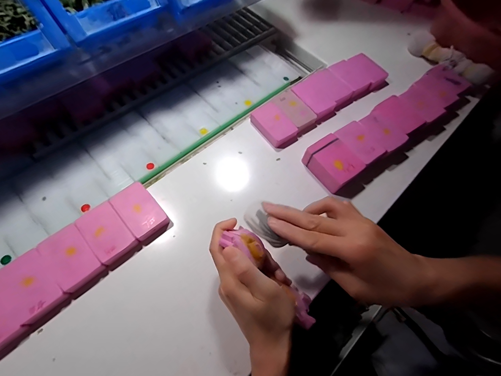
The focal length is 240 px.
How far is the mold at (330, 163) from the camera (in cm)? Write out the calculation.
Edges: (314, 143), (350, 180)
Physical span ≈ 7.6 cm
Span in pixels = sqrt((350 - 314)^2 + (180 - 143)^2) = 52 px
Distance from the camera = focal length * physical span / span in pixels = 240 * 7.6 / 52 = 35.1 cm
